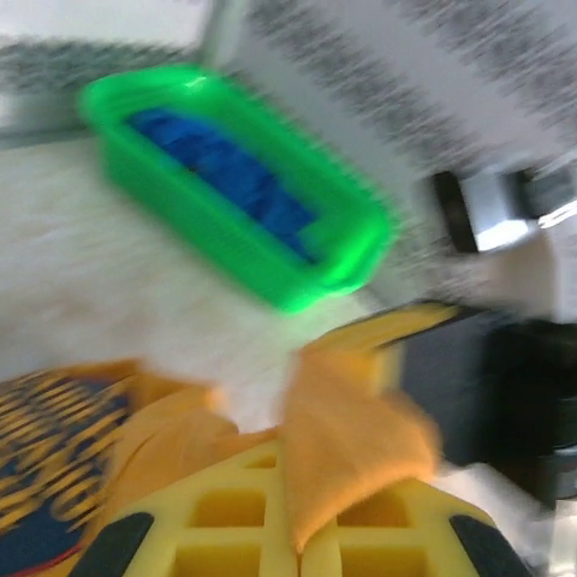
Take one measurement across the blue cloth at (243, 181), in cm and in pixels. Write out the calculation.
Real span ≈ 25.5 cm
Endpoints: (151, 110), (303, 228)
Span in pixels = √((303 - 151)² + (228 - 110)²) = 192 px
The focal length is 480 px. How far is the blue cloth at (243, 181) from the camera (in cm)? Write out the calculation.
Depth = focal length × real span / span in pixels = 480 × 25.5 / 192 = 63.8 cm
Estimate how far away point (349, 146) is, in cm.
67.2
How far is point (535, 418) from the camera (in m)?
0.168
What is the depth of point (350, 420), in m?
0.097
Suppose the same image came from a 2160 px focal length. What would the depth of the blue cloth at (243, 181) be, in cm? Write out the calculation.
Depth = focal length × real span / span in pixels = 2160 × 25.5 / 192 = 286.9 cm
